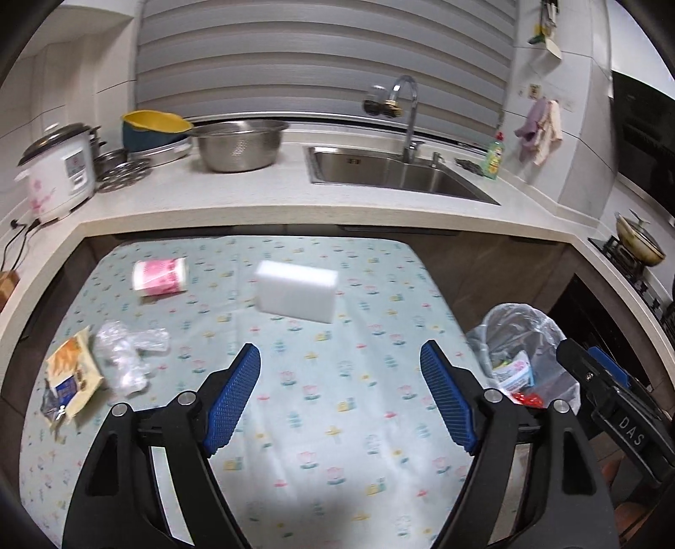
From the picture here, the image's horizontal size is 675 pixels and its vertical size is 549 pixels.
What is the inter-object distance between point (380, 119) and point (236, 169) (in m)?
0.668

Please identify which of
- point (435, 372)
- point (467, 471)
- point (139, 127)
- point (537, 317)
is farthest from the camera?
point (139, 127)

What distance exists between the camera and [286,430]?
224 mm

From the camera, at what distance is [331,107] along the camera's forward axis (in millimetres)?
869

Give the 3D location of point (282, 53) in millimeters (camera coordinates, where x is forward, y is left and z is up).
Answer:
(681, 208, 808)

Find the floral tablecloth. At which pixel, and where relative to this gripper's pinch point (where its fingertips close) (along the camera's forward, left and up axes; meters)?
(346, 422), offset (0.107, -0.008, -0.118)

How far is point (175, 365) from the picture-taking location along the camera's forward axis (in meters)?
0.257

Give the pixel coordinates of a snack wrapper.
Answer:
[72, 380]

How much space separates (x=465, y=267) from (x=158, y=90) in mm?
1278

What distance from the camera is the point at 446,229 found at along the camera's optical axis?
0.562 metres

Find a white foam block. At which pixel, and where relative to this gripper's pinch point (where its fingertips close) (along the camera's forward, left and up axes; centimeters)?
(298, 296), offset (18.5, 4.9, 0.8)

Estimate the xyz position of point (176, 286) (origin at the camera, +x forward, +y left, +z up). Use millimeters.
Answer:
(335, 242, -17)

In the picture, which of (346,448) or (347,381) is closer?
(346,448)

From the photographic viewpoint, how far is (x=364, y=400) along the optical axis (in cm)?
25.9

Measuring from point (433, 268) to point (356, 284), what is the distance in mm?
325

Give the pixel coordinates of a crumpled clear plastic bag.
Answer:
[125,357]

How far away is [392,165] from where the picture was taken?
0.920m

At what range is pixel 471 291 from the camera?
2.449ft

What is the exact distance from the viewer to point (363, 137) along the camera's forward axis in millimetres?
919

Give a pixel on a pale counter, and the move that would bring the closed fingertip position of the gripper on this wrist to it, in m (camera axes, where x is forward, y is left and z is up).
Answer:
(253, 199), offset (0.336, 0.163, 0.179)

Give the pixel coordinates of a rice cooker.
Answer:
(59, 173)

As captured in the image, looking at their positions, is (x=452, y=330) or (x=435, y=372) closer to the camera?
(x=435, y=372)

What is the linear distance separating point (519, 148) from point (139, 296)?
55.76 inches
